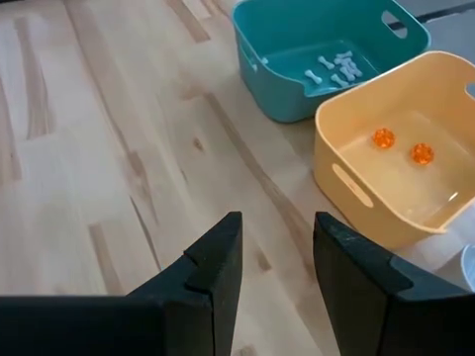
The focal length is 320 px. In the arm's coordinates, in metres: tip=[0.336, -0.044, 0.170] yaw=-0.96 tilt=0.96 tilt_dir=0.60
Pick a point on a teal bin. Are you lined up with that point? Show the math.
Teal bin: at (292, 31)
Where the gripper would land if lowered straight down: (262, 328)
Error right in the picture ≈ 0.040 m
Error up in the picture ≈ 0.355 m
Picture right, in the arm's axes = (cos(yaw), sin(yaw)) = (cos(-0.96), sin(-0.96)) = (0.574, -0.819)
Picture up, in the arm's axes = (-sin(yaw), cos(yaw)) = (0.819, 0.574)
Move = error right · picture right + error up · picture up = 0.040 · (0.574, -0.819) + 0.355 · (0.819, 0.574) = (0.314, 0.171) m
Target = tip + move = (0.336, -0.044) + (0.314, 0.171) = (0.650, 0.127) m
Distance to move = √(0.314² + 0.171²) = 0.358 m
Lined up (within 0.02 m)? 0.358 ≥ 0.02, so no
